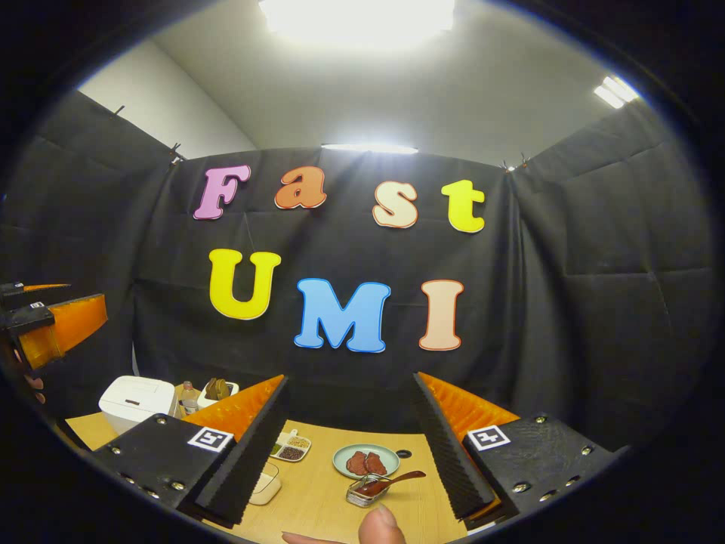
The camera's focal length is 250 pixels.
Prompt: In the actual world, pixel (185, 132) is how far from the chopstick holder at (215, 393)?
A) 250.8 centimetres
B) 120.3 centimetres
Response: A) 250.8 centimetres

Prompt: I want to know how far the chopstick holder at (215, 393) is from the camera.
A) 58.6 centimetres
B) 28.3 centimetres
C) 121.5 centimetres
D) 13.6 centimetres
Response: A) 58.6 centimetres

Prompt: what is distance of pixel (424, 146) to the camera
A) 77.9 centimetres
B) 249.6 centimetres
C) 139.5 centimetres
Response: B) 249.6 centimetres

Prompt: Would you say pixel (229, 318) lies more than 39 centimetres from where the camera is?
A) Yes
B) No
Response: A) Yes

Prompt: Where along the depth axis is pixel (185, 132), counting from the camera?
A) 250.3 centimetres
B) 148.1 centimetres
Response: B) 148.1 centimetres

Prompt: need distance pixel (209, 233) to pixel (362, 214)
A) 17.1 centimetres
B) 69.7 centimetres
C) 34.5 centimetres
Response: B) 69.7 centimetres

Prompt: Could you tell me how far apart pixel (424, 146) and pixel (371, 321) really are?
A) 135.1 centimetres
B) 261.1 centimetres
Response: B) 261.1 centimetres

